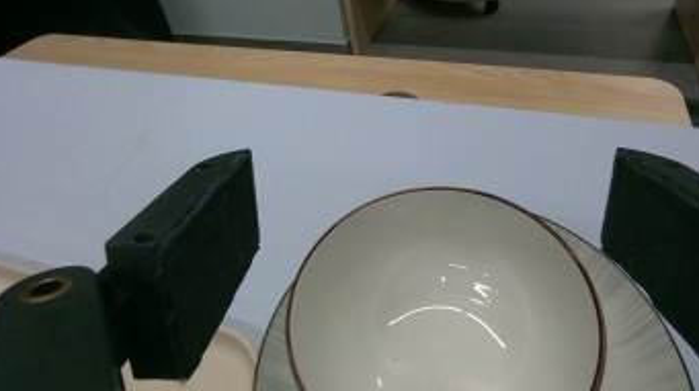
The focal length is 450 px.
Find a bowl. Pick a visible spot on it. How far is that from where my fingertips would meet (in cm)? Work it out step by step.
Where the fingertips would meet: at (425, 179), depth ≈ 11.2 cm
Bowl: at (443, 301), depth ≈ 22.5 cm
Forward = object depth - fingertip depth = 22.5 - 11.2 = 11.3 cm
Right of the fingertips ≈ 1.8 cm
Down from the fingertips ≈ 7.1 cm
Distance = sqrt(forward^2 + right^2 + down^2) = sqrt(11.3^2 + 1.8^2 + 7.1^2) = 13.5 cm
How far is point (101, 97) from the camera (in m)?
0.432
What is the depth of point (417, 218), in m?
0.202
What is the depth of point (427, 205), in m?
0.200
